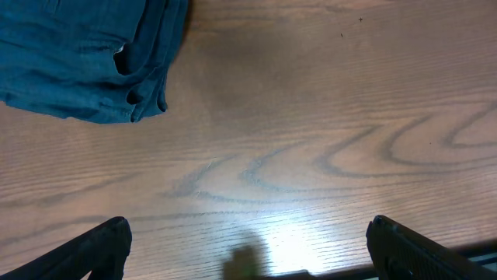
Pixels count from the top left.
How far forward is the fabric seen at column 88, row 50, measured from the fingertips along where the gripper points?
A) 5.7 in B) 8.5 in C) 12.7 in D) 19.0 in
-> B) 8.5 in
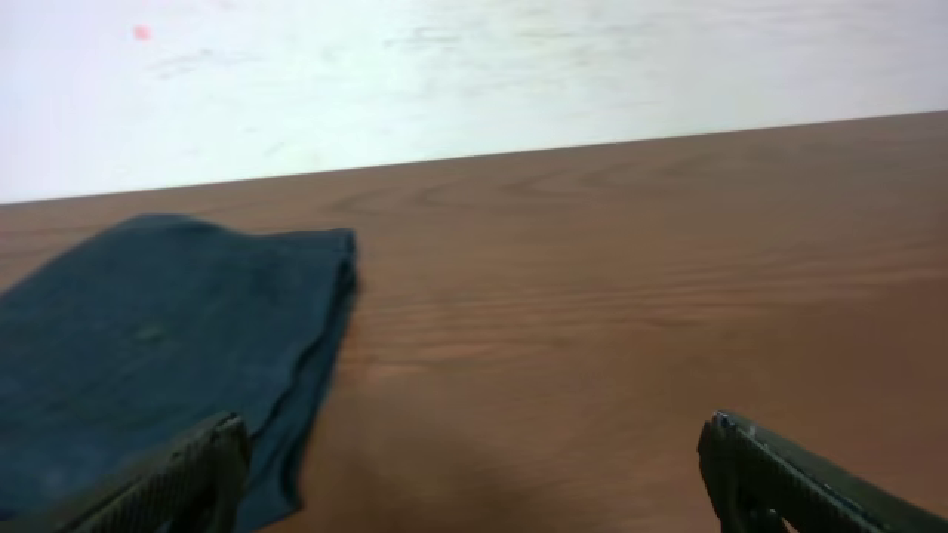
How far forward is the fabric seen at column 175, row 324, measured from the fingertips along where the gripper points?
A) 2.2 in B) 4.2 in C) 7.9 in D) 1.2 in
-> C) 7.9 in
